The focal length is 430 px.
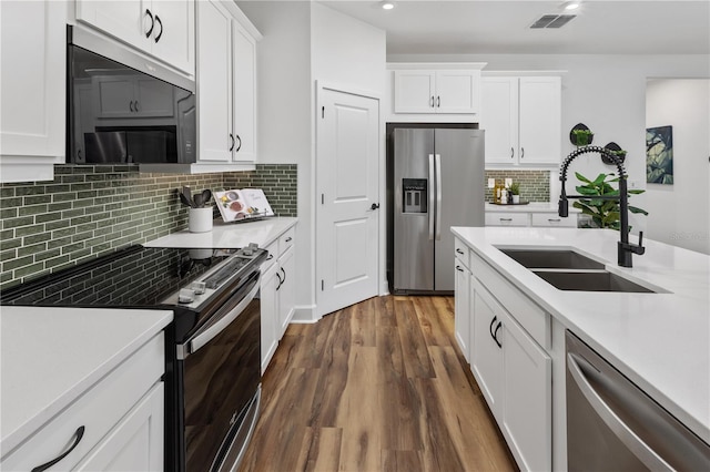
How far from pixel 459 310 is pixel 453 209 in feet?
6.13

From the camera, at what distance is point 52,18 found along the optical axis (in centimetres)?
115

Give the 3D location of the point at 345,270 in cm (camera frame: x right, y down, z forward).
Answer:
(-9, 32, 400)

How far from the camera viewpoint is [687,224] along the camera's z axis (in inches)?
219

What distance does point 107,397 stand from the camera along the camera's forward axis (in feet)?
2.96

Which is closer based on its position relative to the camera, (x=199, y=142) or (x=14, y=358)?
(x=14, y=358)

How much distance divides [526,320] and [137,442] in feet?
4.04

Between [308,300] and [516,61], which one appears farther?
[516,61]

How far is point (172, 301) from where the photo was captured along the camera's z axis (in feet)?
4.13

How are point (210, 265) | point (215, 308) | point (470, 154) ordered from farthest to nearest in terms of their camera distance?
point (470, 154) → point (210, 265) → point (215, 308)

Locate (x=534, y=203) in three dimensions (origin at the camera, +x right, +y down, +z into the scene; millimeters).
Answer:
(2120, -387, 5141)

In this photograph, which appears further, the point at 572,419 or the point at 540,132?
the point at 540,132

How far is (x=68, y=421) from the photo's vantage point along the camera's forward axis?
2.56 feet

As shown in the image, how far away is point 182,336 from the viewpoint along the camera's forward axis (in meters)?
1.21

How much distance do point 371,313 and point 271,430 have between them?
6.31 ft

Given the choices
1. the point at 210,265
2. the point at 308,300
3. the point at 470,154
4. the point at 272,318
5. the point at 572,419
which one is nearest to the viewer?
the point at 572,419

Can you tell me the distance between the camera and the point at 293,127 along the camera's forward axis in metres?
3.61

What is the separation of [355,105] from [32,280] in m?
3.01

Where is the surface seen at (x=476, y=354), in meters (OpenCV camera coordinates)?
(0.65, 0.64, 2.34)

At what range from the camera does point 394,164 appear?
448 cm

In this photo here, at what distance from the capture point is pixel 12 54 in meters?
1.00

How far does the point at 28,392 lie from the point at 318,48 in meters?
3.44

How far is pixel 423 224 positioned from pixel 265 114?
1.92 meters
